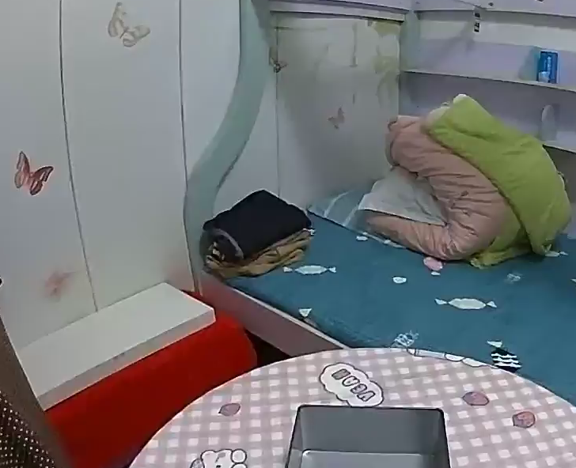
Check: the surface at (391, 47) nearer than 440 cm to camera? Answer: yes
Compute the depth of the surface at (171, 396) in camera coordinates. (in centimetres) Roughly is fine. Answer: approximately 131 cm
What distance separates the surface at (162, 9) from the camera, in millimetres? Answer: approximately 1404 mm
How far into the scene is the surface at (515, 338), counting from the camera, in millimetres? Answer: approximately 1109 mm
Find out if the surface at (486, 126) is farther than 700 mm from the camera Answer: yes
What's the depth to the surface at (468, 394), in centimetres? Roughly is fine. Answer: approximately 54 cm
